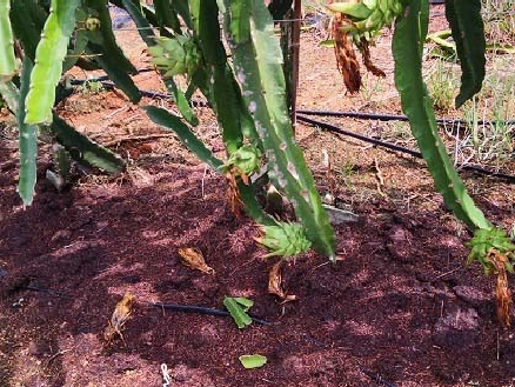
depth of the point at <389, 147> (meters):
2.51
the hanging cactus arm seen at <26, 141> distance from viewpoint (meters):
1.66
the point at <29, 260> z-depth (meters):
2.05
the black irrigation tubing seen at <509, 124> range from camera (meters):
2.54
